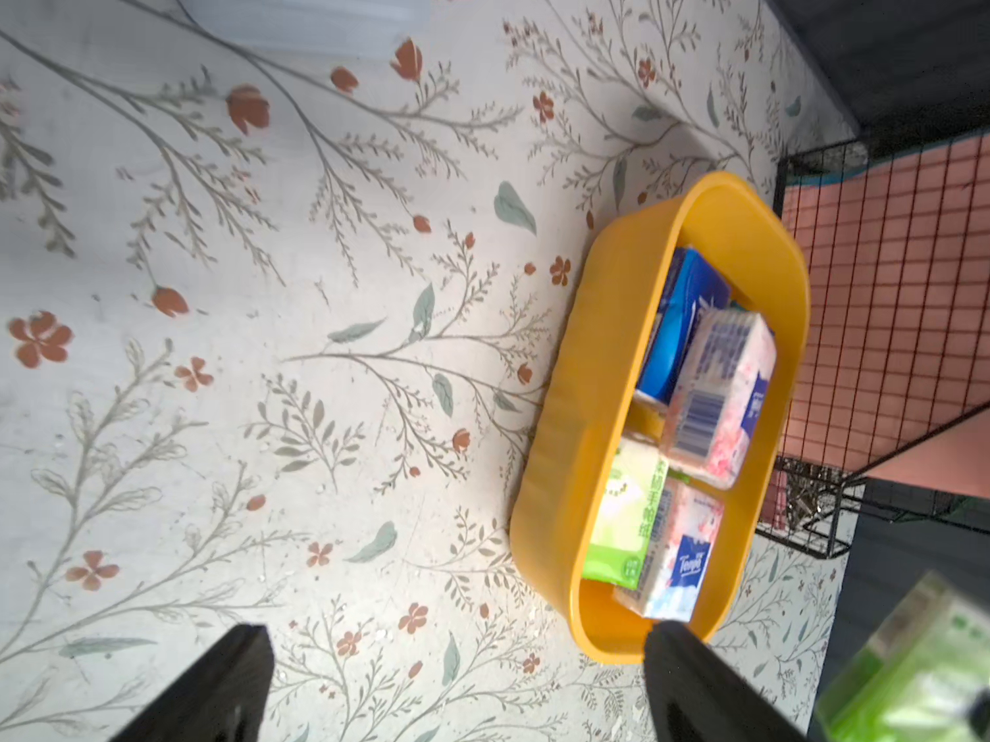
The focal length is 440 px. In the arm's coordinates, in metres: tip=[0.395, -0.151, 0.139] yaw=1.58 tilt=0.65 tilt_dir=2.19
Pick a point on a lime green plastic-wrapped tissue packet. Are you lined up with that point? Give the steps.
Lime green plastic-wrapped tissue packet: at (914, 705)
Spot straight below the gripper: (305, 486)
Gap right in the image ≈ 0.178 m
Gap up in the image ≈ -0.066 m
Image right, in the arm's axes = (cos(yaw), sin(yaw)) = (cos(1.58), sin(1.58)) = (-0.009, 1.000)
Image up, in the arm's axes = (-sin(yaw), cos(yaw)) = (-1.000, -0.009)
Move = gap right × image right + gap up × image up = 0.178 × (-0.009, 1.000) + (-0.066) × (-1.000, -0.009) = (0.064, 0.179) m
Goal = tip + move = (0.395, -0.151) + (0.064, 0.179) = (0.459, 0.028) m
Length of the move = √(0.064² + 0.179²) = 0.190 m
Lined up (within 0.02 m)? 0.190 ≥ 0.02, so no
